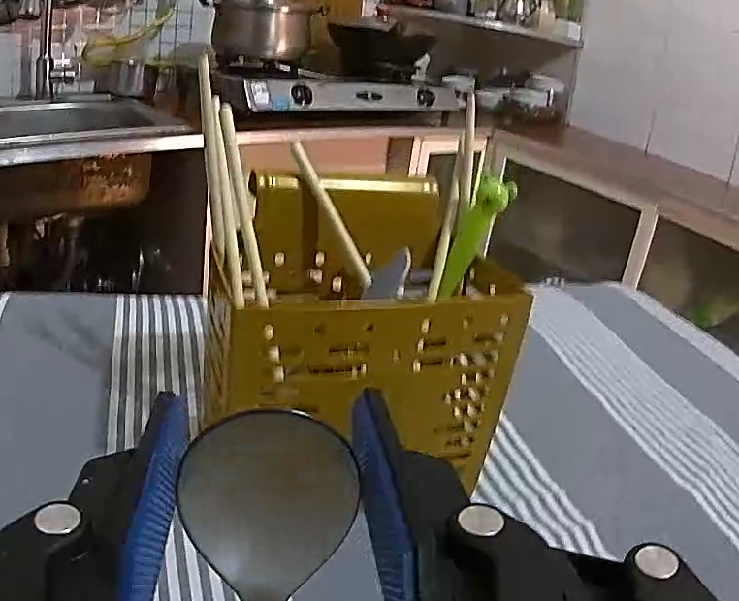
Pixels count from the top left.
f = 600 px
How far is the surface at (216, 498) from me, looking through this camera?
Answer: 10.8 centimetres
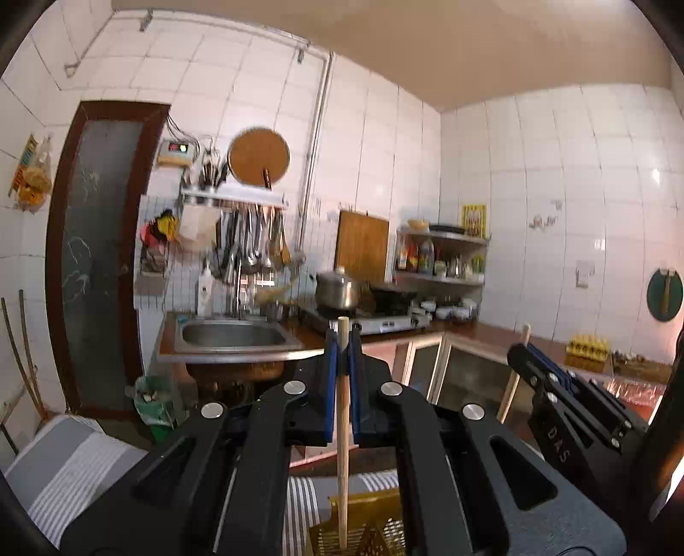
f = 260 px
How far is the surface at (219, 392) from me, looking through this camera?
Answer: 124.5 centimetres
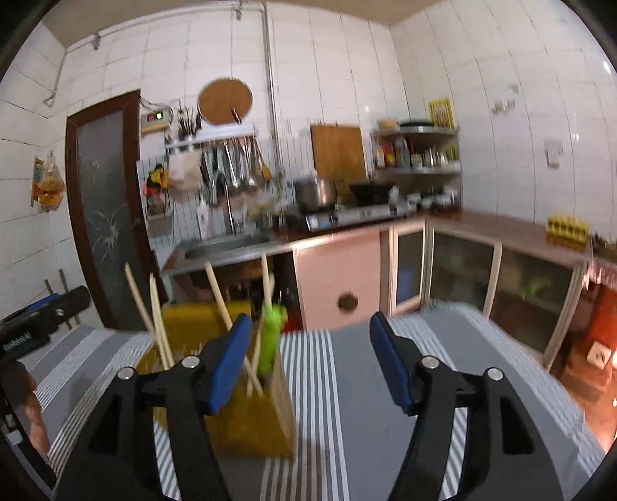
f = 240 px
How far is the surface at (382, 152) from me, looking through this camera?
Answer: 173.6 centimetres
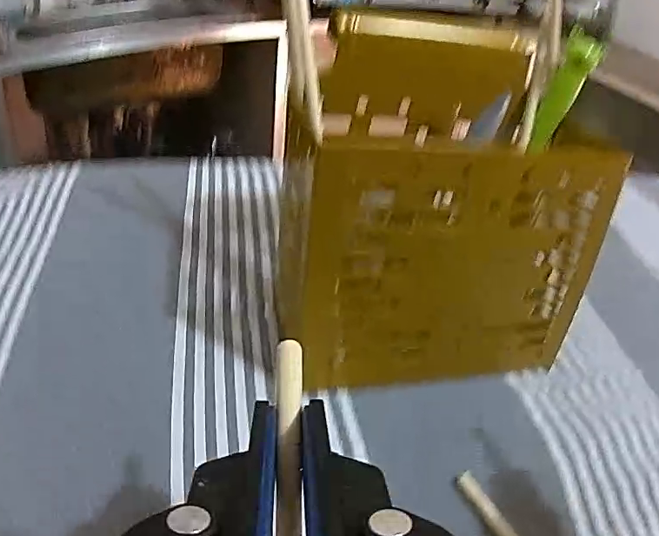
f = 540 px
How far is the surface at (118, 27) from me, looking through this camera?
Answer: 94.6 centimetres
